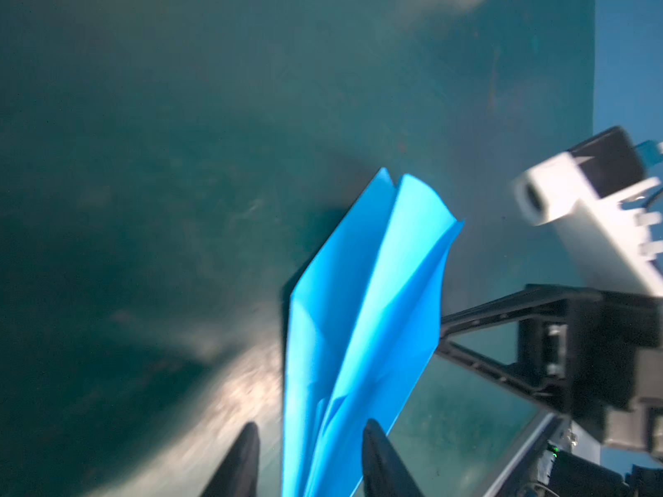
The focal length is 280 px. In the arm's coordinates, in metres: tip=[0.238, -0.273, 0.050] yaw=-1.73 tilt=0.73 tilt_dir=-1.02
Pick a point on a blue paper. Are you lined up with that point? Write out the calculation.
Blue paper: pixel (363, 326)
Where the gripper would land if lowered straight down: (257, 373)
Offset right in the image ≈ 0.052 m
Offset up in the image ≈ 0.016 m
Image right, in the arm's axes = (cos(yaw), sin(yaw)) = (cos(-1.73), sin(-1.73)) = (-0.159, -0.987)
Image up, in the arm's axes = (-sin(yaw), cos(yaw)) = (0.987, -0.159)
Move = offset right · image right + offset up · image up = 0.052 · (-0.159, -0.987) + 0.016 · (0.987, -0.159) = (0.008, -0.054) m
Target = tip + move = (0.238, -0.273) + (0.008, -0.054) = (0.246, -0.327) m
Length of the move = √(0.008² + (-0.054)²) = 0.055 m
Lined up (within 0.02 m)? 0.055 ≥ 0.02, so no
